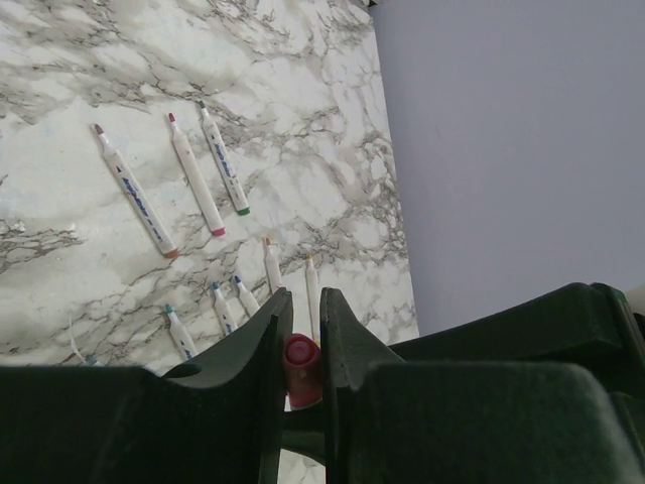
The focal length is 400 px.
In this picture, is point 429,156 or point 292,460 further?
point 429,156

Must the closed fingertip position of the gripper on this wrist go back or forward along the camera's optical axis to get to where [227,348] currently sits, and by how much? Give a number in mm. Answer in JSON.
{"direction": "back", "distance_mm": 61}

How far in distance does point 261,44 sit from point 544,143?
1.514ft

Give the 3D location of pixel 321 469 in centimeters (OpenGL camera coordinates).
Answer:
(-0.5, -26.5, -46.9)

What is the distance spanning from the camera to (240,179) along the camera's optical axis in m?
0.402

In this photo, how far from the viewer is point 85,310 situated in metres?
0.270

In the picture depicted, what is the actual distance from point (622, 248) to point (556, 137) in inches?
7.66

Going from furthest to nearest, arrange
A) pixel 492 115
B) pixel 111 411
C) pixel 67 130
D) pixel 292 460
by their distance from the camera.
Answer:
1. pixel 492 115
2. pixel 292 460
3. pixel 67 130
4. pixel 111 411

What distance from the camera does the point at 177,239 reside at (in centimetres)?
33.5

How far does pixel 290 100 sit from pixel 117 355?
342 mm

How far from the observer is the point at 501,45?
637 millimetres

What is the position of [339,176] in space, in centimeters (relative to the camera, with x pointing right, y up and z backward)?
(1.8, 9.9, -55.7)

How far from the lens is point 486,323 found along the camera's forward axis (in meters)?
0.139

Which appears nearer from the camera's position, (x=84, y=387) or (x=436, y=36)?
(x=84, y=387)

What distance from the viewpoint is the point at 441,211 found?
0.725 metres

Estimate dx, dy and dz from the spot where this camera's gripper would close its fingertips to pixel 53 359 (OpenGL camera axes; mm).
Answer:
(-168, -54, -103)

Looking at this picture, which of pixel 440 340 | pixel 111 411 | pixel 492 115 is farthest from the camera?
pixel 492 115

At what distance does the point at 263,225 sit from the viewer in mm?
423

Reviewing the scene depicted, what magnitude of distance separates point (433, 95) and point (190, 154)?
51.7cm

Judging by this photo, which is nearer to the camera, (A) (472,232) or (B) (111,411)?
(B) (111,411)

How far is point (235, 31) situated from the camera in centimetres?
41.4

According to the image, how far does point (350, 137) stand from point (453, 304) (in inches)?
14.44

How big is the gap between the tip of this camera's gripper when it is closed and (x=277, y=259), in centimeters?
27.5

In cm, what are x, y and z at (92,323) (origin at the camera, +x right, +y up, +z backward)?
(-16.3, -5.3, -27.3)

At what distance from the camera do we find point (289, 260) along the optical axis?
455 millimetres

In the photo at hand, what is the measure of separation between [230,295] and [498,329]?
0.285 m

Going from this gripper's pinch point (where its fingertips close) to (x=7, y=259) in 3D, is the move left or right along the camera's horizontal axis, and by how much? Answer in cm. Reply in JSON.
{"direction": "left", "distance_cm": 18.6}
